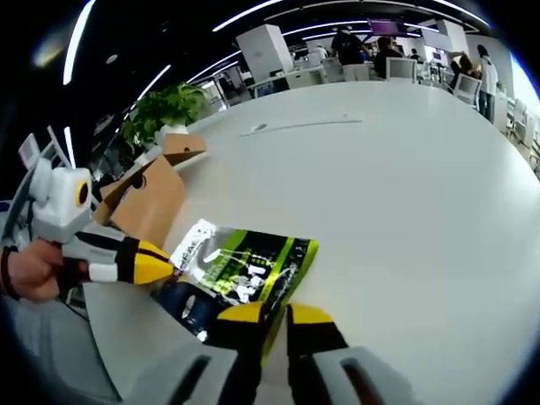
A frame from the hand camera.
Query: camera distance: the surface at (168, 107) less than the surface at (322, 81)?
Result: Yes.
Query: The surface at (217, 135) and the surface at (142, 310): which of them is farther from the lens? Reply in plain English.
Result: The surface at (217, 135), it's more distant.
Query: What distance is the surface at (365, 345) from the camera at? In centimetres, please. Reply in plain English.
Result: Around 7.6 centimeters.
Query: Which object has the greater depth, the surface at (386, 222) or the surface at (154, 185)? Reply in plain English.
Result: That's the surface at (154, 185).
